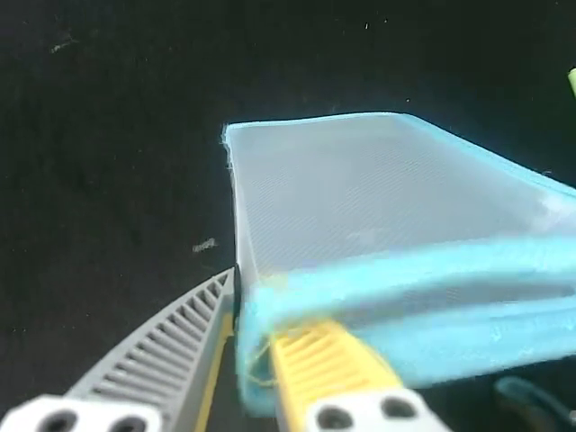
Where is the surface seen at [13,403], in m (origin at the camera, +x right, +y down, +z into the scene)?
(-0.192, 0.141, 0.297)

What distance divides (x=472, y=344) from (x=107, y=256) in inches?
10.04

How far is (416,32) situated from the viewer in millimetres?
296

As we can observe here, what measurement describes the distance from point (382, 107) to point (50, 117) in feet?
0.79

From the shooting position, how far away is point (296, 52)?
0.971ft

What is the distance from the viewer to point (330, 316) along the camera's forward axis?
10.1 cm

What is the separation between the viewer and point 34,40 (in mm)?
305

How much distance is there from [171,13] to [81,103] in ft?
0.30

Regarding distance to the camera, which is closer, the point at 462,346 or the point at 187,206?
the point at 462,346

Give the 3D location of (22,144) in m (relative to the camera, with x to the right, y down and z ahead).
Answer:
(-0.188, -0.048, 0.303)

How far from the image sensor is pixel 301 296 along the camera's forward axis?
10.0 centimetres

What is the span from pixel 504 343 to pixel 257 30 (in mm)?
261

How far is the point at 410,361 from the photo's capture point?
10.5 cm

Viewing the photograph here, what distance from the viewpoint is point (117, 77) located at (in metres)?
0.30

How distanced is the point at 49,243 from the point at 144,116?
0.377 feet

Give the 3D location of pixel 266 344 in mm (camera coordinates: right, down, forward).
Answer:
(-3, 31, 96)

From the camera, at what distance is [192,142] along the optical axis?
0.968 feet

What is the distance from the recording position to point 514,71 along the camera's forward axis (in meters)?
0.29

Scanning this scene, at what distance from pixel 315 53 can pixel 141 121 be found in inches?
5.30

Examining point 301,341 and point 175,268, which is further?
point 175,268

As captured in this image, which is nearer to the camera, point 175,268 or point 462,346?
point 462,346
